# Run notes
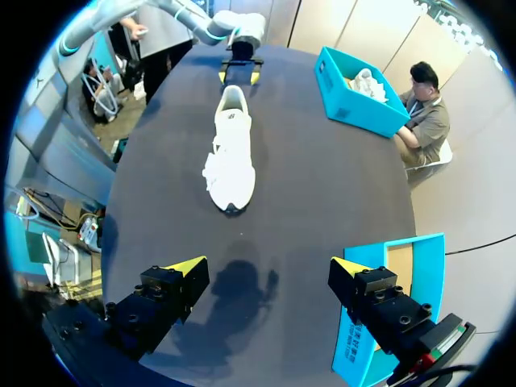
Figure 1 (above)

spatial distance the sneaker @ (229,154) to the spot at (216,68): 51 cm
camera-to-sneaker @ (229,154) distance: 32 cm
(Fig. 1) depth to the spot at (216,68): 52 cm
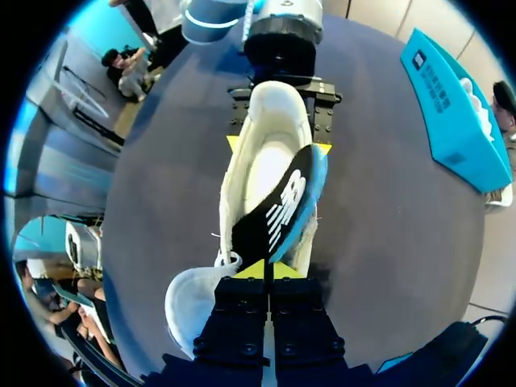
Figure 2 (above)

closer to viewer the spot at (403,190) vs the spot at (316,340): The spot at (316,340)
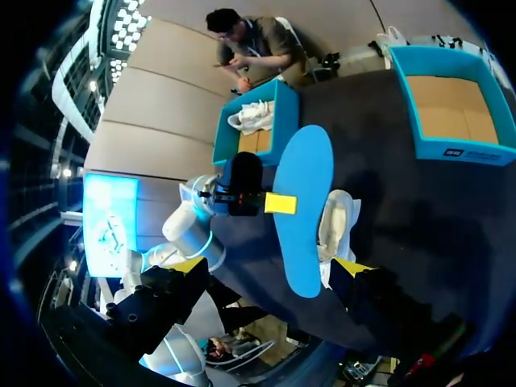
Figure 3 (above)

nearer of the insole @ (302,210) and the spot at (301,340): The insole @ (302,210)
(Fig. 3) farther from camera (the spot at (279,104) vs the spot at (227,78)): The spot at (227,78)
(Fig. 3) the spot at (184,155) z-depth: 193 cm
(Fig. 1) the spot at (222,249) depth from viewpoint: 34 cm
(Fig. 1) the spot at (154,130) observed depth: 40 cm
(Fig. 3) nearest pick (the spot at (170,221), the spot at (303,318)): The spot at (170,221)
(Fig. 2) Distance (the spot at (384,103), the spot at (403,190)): 17 cm
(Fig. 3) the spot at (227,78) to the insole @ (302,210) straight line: 281 cm
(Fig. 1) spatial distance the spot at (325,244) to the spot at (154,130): 57 cm
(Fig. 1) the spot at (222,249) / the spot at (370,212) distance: 40 cm
